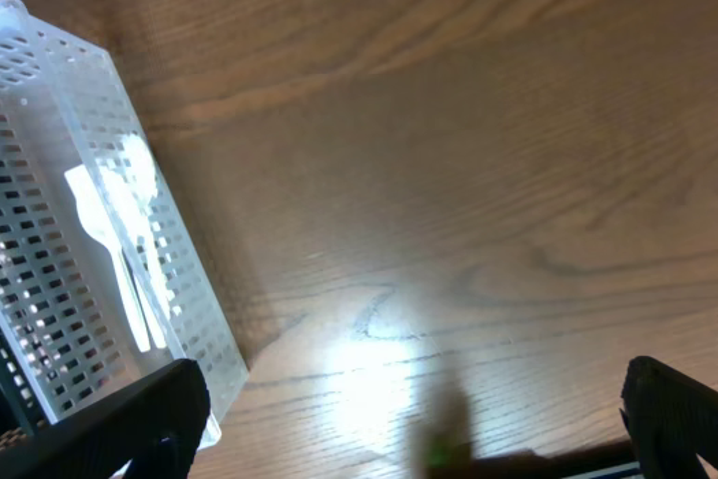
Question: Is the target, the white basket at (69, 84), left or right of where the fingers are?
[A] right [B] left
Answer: B

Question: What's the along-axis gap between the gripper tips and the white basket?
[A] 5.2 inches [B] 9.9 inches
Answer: B

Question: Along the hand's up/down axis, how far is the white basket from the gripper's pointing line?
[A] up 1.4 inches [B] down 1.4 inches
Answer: A

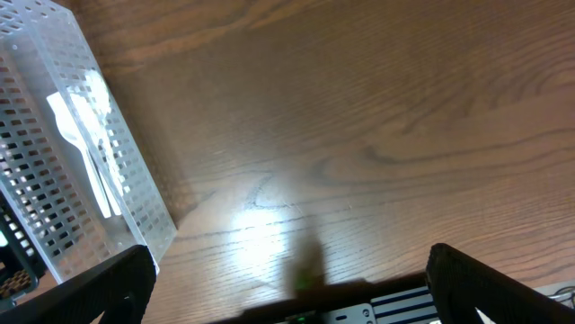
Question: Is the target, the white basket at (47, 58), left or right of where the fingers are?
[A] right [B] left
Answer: B

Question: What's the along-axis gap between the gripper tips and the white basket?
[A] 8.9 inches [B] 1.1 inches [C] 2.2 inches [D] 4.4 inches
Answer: A

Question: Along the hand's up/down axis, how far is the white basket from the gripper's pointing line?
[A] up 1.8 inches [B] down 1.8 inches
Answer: A

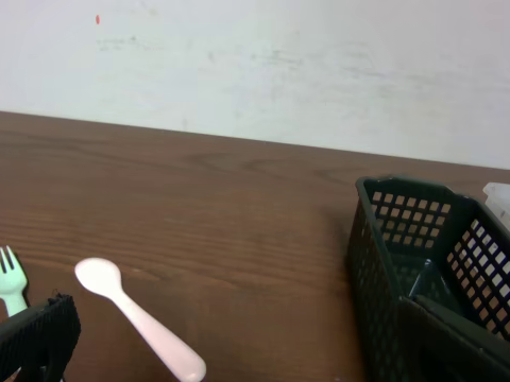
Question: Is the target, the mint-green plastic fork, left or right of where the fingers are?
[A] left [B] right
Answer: A

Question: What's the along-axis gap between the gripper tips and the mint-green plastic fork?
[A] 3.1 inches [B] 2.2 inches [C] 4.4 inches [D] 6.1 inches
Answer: D

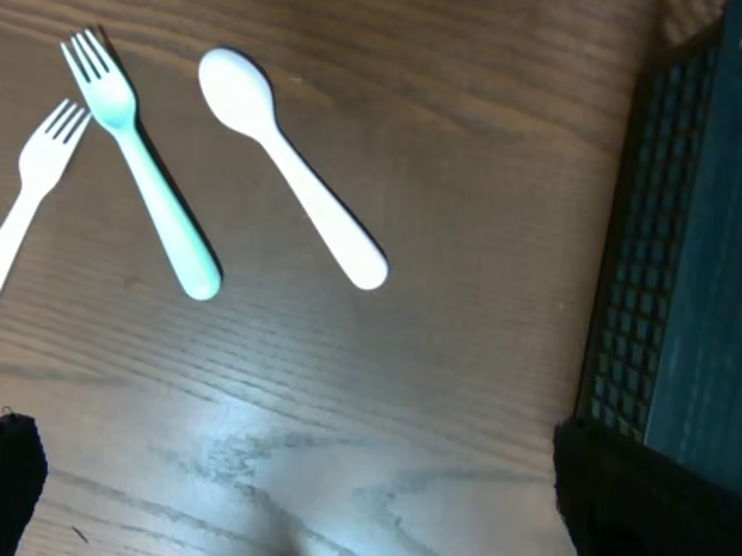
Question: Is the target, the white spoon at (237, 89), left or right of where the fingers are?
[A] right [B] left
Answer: B

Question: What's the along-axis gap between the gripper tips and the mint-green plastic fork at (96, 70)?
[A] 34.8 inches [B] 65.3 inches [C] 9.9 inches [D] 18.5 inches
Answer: C

